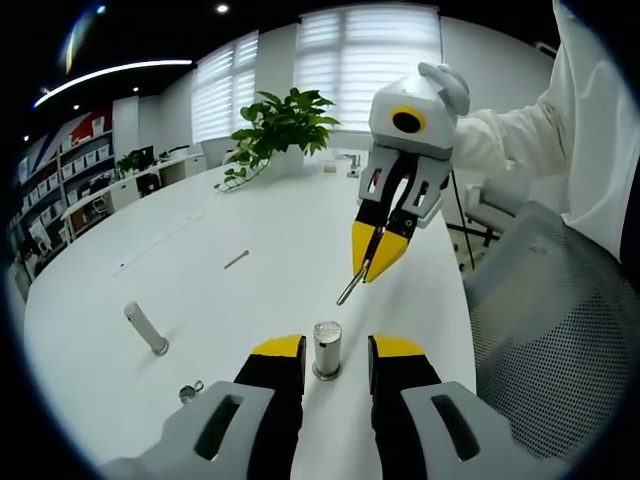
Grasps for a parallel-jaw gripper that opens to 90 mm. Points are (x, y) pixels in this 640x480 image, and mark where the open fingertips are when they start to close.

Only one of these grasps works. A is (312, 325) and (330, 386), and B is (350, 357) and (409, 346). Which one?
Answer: A

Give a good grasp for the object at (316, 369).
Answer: [[296, 346], [357, 360]]

